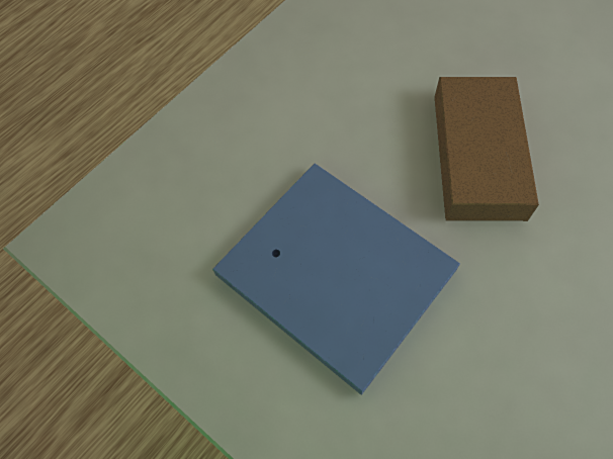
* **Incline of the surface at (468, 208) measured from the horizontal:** 88 degrees
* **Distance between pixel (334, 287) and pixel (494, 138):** 5.9 inches
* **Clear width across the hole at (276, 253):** 0.2 inches
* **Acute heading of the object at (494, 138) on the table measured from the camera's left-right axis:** 88 degrees
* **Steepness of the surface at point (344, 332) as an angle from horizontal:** 0 degrees
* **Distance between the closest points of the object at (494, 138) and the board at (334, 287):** 1.0 inches
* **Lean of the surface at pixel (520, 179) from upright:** 90 degrees
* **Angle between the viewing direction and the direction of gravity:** 26 degrees
